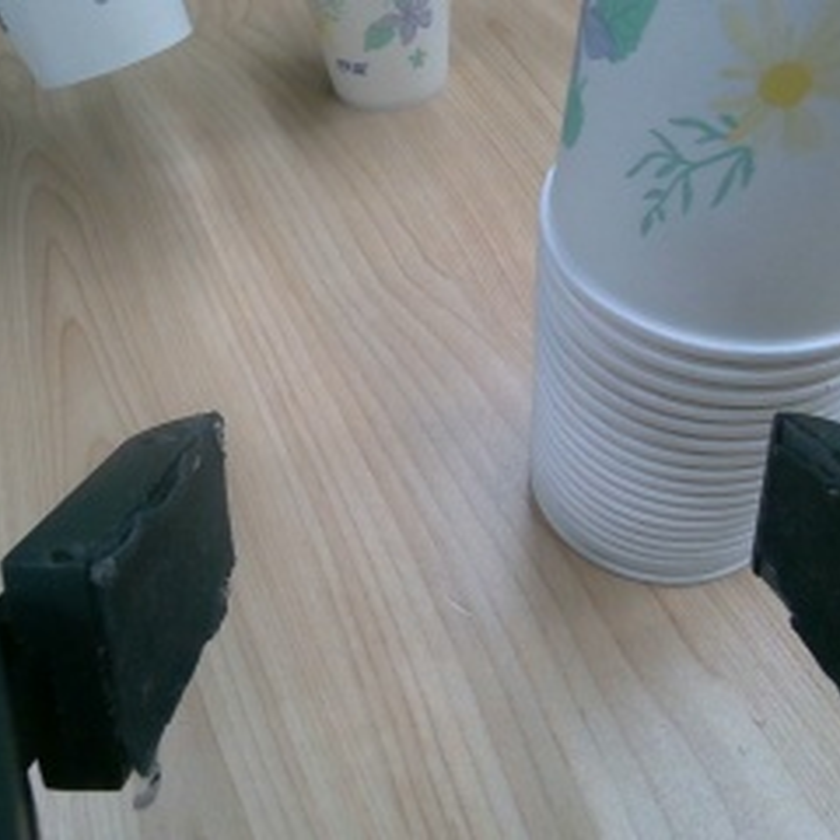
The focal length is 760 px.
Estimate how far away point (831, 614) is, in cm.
8.4
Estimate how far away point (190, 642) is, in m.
0.09
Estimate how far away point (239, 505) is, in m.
0.22
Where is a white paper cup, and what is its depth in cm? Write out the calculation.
Pixel: (82, 40)
Edge pixels: (12, 43), (173, 43)
Span in the image = 173 - 12 = 161 px
Real span ≈ 4.8 cm
Distance = focal length · real span / span in the image = 760 · 4.8 / 161 = 22.7 cm
